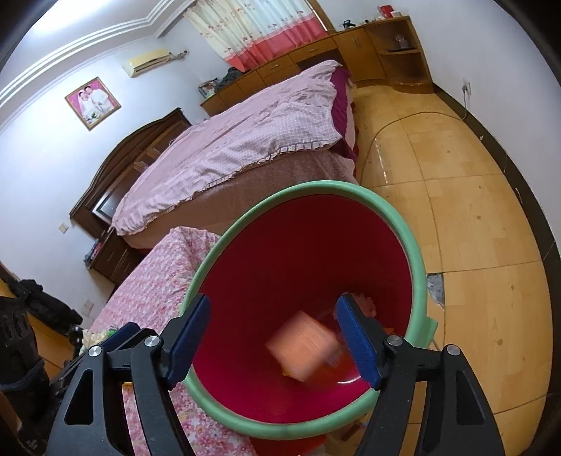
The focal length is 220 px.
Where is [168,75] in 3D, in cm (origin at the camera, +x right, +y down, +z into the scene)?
(-167.2, -254.8, 233.3)

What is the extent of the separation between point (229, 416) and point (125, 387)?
24.2 cm

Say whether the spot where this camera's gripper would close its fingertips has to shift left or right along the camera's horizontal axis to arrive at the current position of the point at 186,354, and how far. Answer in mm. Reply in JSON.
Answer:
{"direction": "left", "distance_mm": 39}

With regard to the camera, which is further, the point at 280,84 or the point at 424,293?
the point at 280,84

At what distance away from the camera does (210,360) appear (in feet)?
0.650

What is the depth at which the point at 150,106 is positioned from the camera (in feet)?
7.157

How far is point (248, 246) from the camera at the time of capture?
27.5 centimetres

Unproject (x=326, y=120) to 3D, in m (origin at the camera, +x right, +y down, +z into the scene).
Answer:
(0.158, -0.373, 0.590)

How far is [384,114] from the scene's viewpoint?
1.400 metres

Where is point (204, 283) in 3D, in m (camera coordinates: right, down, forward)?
(-0.086, 0.053, 0.250)

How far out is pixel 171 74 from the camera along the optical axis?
2388 mm

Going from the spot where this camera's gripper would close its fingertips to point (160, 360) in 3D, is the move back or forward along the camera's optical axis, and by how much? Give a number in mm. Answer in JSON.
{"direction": "back", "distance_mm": 65}

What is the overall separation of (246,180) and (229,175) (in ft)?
0.249

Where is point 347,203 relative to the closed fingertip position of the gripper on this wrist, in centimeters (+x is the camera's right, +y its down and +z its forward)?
(7.0, -7.2, 7.5)

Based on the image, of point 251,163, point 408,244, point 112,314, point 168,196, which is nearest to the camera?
point 408,244

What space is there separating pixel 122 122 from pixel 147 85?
77.9 cm

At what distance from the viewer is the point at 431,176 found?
2.746 feet

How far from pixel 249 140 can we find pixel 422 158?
93.5cm

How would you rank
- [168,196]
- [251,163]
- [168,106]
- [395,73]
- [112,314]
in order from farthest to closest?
[168,106]
[395,73]
[168,196]
[251,163]
[112,314]

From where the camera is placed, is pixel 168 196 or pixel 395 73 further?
pixel 395 73

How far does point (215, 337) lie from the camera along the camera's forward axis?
0.233m

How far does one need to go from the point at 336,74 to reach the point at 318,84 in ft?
2.008

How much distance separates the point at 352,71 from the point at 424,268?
111.55 inches

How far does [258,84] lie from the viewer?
96.12 inches

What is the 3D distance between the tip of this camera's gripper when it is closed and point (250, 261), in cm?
15.9

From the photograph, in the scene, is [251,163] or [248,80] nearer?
[251,163]

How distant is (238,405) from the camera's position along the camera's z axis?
0.144m
